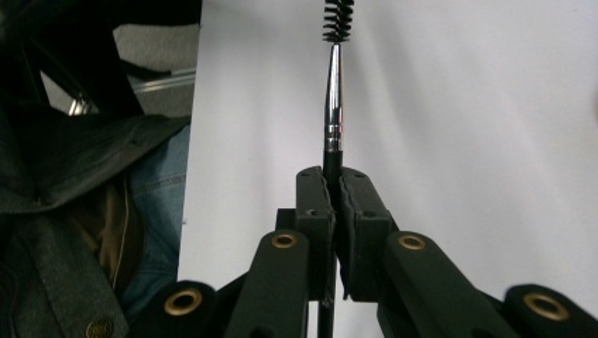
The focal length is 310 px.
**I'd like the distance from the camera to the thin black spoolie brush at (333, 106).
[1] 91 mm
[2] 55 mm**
1

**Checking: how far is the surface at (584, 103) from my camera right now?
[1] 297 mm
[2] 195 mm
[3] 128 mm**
2

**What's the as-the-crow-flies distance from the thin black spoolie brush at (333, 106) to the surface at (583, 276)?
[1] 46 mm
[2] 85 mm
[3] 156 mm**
3

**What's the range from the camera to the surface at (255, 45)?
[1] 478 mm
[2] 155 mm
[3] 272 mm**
3

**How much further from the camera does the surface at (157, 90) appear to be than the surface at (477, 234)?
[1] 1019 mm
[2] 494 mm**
1

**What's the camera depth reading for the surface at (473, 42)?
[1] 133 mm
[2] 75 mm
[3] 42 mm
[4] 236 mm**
4

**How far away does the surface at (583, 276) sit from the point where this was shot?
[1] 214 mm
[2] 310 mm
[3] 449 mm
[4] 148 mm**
4

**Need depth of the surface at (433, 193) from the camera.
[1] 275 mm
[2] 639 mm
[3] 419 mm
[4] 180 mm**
4

